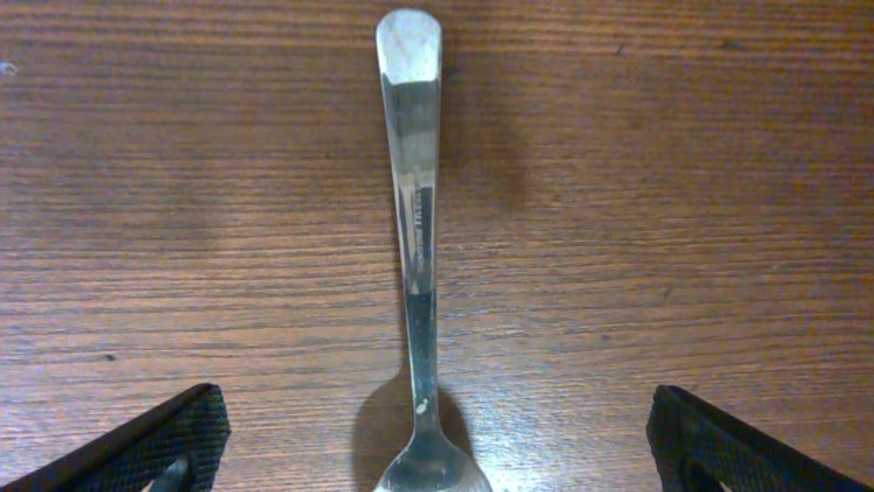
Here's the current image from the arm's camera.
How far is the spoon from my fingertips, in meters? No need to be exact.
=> 0.05
